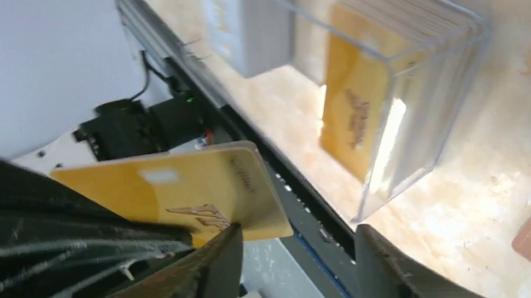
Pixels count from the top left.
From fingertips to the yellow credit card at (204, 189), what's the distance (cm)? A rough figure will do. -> 4 cm
